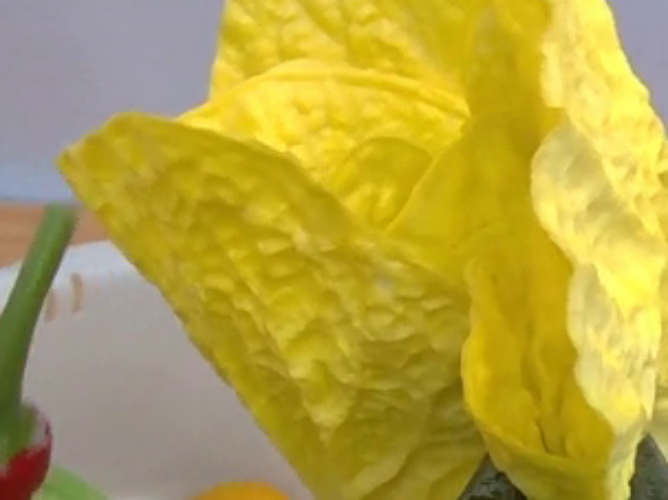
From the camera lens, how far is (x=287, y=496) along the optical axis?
1.589 ft

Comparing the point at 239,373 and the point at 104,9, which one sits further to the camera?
the point at 104,9

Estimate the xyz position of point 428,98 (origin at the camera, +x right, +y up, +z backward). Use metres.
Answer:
(0.015, 0.024, -0.153)

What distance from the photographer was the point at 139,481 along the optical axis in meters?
0.484

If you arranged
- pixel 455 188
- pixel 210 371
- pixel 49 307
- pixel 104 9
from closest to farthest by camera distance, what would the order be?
pixel 455 188 < pixel 49 307 < pixel 210 371 < pixel 104 9

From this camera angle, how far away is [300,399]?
140mm

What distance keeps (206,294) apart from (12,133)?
554 mm

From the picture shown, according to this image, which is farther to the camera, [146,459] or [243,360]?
[146,459]

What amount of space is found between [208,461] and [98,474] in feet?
0.157

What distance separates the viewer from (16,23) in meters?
0.617

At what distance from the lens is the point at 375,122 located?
152 mm

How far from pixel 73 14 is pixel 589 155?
1.823ft

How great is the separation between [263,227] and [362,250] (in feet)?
0.049

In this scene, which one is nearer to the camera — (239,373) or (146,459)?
(239,373)

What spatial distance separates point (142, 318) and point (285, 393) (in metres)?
0.312

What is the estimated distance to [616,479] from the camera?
104 mm

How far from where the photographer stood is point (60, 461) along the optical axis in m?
0.457

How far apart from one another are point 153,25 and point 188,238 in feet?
1.703

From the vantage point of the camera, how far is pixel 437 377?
13.2 cm

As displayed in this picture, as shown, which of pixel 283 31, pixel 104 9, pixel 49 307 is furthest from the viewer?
pixel 104 9

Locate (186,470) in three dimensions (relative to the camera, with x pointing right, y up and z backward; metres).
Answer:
(-0.069, -0.107, -0.485)

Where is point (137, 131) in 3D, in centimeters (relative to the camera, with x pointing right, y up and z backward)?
(-2.6, 1.6, -14.4)

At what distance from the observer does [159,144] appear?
14.3 centimetres
